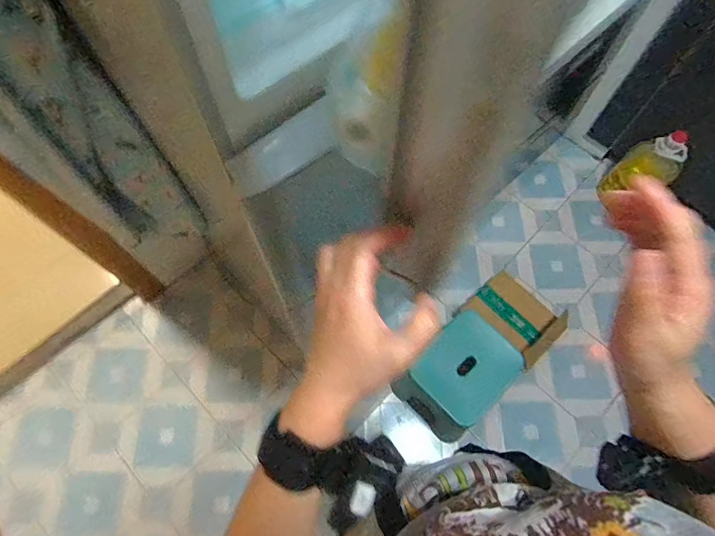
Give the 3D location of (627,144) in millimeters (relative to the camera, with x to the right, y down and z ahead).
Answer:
(923, -423, 1532)

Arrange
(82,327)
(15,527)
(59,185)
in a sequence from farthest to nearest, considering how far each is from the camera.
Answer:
1. (82,327)
2. (15,527)
3. (59,185)

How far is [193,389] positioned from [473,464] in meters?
1.07

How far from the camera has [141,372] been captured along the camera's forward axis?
1390mm

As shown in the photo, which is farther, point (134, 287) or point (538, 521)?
point (134, 287)

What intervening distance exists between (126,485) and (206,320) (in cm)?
49.2

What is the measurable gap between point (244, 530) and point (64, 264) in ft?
6.87

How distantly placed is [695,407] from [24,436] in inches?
60.98

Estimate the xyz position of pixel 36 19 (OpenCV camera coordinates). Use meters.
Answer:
(-0.451, -0.350, 0.630)

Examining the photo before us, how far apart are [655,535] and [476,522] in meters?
0.12

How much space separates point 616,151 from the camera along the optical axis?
5.161ft

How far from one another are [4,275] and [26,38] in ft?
5.32

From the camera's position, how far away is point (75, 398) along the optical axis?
134.5 cm

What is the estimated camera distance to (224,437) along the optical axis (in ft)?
4.25

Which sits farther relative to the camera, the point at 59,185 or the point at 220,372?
the point at 220,372

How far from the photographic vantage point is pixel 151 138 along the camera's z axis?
2.844 ft

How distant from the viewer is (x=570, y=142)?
164.4 centimetres

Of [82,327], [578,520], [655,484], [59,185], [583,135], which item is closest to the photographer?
[578,520]

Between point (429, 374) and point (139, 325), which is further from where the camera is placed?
point (139, 325)

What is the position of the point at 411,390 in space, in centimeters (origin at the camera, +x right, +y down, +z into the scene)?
(15.0, 34.4, 125.2)

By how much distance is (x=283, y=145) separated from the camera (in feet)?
2.73

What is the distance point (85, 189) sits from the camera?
89.4 cm

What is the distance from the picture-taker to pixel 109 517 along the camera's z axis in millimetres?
1190
